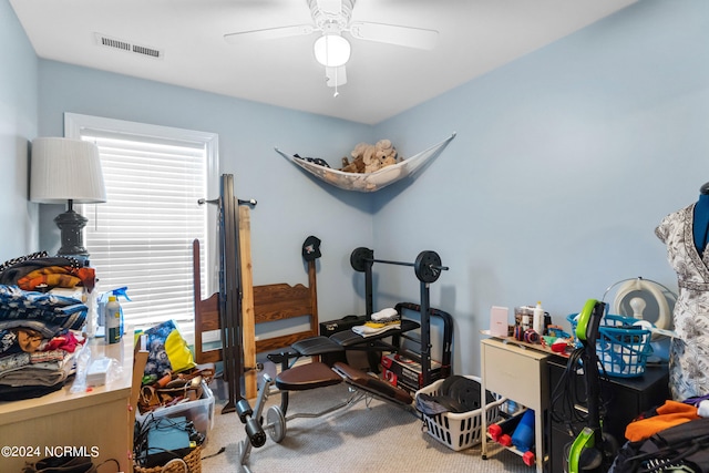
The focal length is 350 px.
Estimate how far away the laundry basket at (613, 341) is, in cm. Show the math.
Edges: (571, 331), (651, 331)
Actual size: about 36.1 cm
Apparent size = 651 - 571 = 80 px
Distance from the camera = focal length * actual size / apparent size = 350 * 36.1 / 80 = 157.9 cm
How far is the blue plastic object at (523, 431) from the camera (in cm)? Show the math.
Edges: (525, 411), (525, 452)
Actual size: about 23.3 cm
Apparent size = 452 - 411 = 41 px
Distance from the camera = focal length * actual size / apparent size = 350 * 23.3 / 41 = 198.9 cm
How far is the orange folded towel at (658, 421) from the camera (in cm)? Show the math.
Edges: (624, 436), (698, 408)
Actual size: about 28.1 cm
Apparent size = sqrt((698 - 624)^2 + (436 - 408)^2) = 79 px
Distance from the camera = focal length * actual size / apparent size = 350 * 28.1 / 79 = 124.5 cm
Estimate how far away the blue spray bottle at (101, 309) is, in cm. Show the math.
Edges: (120, 286), (120, 336)
Actual size: about 29.3 cm
Apparent size = 336 - 286 = 50 px
Distance from the camera = focal length * actual size / apparent size = 350 * 29.3 / 50 = 205.1 cm
